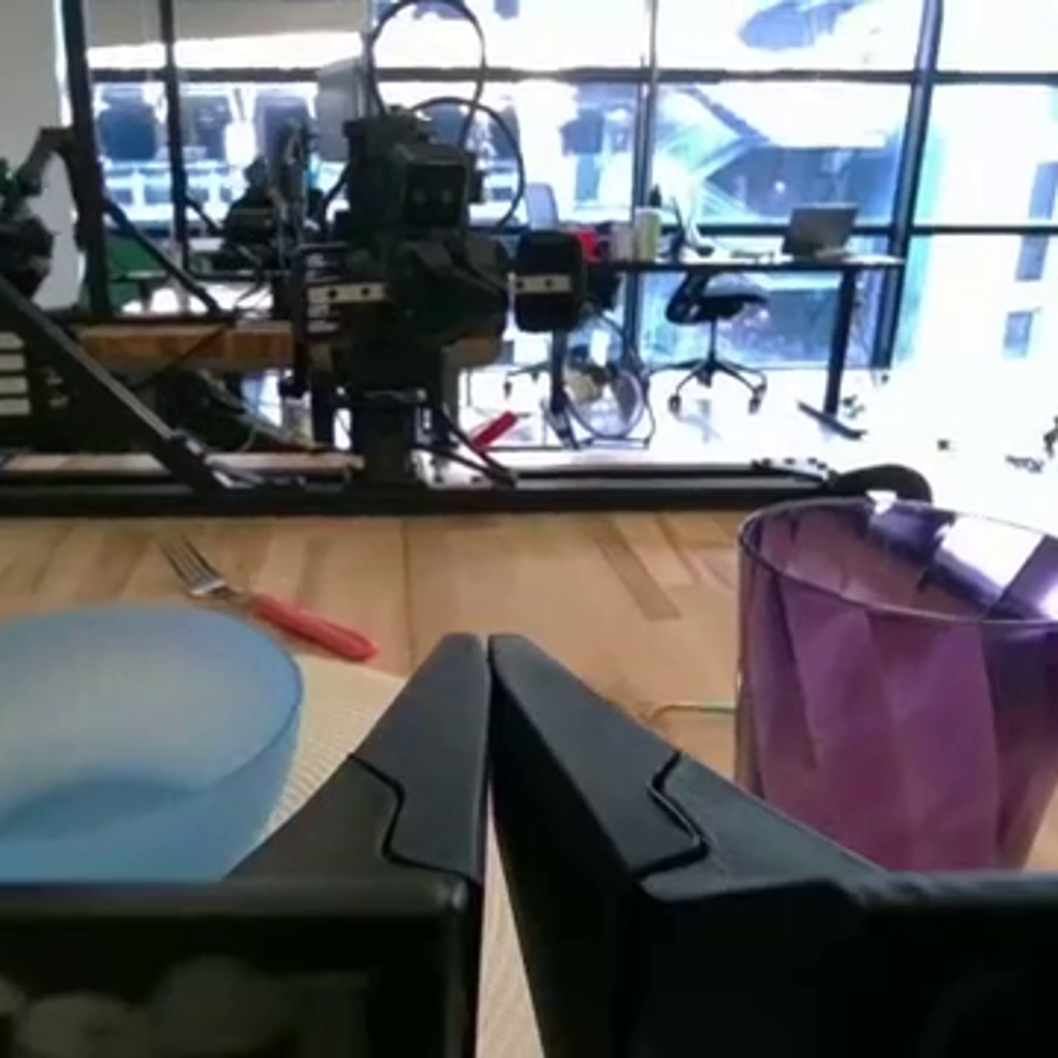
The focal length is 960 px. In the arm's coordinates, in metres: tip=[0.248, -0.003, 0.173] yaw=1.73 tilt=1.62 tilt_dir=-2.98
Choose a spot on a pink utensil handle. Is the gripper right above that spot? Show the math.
Pink utensil handle: pixel (336, 633)
Going straight down, the gripper lands: below the image
Error right in the image ~ -0.062 m
Error up in the image ~ 0.403 m
Image right, in the arm's axes = (cos(yaw), sin(yaw)) = (cos(1.73), sin(1.73)) = (-0.159, 0.987)
Image up, in the arm's axes = (-sin(yaw), cos(yaw)) = (-0.987, -0.159)
Move = error right * image right + error up * image up = -0.062 * (-0.159, 0.987) + 0.403 * (-0.987, -0.159) = (-0.388, -0.125) m
New position = tip + move = (0.248, -0.003) + (-0.388, -0.125) = (-0.140, -0.128) m
Length of the move = sqrt((-0.388)**2 + (-0.125)**2) = 0.408 m
Lined up (within 0.02 m)? 0.408 >= 0.02, so no
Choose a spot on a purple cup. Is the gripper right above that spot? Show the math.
Purple cup: pixel (930, 621)
Going straight down, the gripper lands: below the image
Error right in the image ~ 0.096 m
Error up in the image ~ 0.084 m
Image right, in the arm's axes = (cos(yaw), sin(yaw)) = (cos(1.73), sin(1.73)) = (-0.159, 0.987)
Image up, in the arm's axes = (-sin(yaw), cos(yaw)) = (-0.987, -0.159)
Move = error right * image right + error up * image up = 0.096 * (-0.159, 0.987) + 0.084 * (-0.987, -0.159) = (-0.098, 0.081) m
New position = tip + move = (0.248, -0.003) + (-0.098, 0.081) = (0.150, 0.078) m
Length of the move = sqrt((-0.098)**2 + 0.081**2) = 0.127 m
Lined up (within 0.02 m)? 0.127 >= 0.02, so no
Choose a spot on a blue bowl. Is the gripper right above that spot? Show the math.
Blue bowl: pixel (60, 750)
Going straight down, the gripper lands: below the image
Error right in the image ~ -0.169 m
Error up in the image ~ 0.263 m
Image right, in the arm's axes = (cos(yaw), sin(yaw)) = (cos(1.73), sin(1.73)) = (-0.159, 0.987)
Image up, in the arm's axes = (-sin(yaw), cos(yaw)) = (-0.987, -0.159)
Move = error right * image right + error up * image up = -0.169 * (-0.159, 0.987) + 0.263 * (-0.987, -0.159) = (-0.233, -0.209) m
New position = tip + move = (0.248, -0.003) + (-0.233, -0.209) = (0.015, -0.212) m
Length of the move = sqrt((-0.233)**2 + (-0.209)**2) = 0.313 m
Lined up (within 0.02 m)? 0.313 >= 0.02, so no
